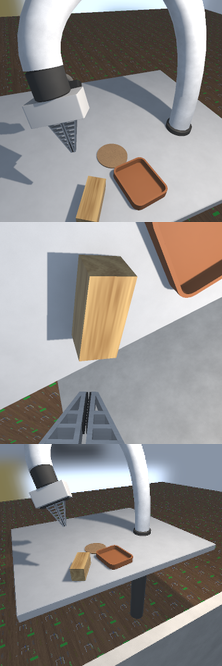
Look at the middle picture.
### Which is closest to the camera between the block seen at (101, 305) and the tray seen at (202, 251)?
It's the block.

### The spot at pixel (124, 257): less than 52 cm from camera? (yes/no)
Yes.

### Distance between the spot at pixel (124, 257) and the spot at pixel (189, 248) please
About 7.7 cm, straight-line.

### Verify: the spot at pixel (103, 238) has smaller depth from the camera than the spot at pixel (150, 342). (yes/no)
Yes.

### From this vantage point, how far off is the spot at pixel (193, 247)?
27.7 cm or so.

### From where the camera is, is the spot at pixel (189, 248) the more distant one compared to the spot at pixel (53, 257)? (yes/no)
Yes.

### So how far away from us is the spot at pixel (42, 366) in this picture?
It's about 33.0 cm away.

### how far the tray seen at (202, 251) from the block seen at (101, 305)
Around 14.6 cm, point to point.

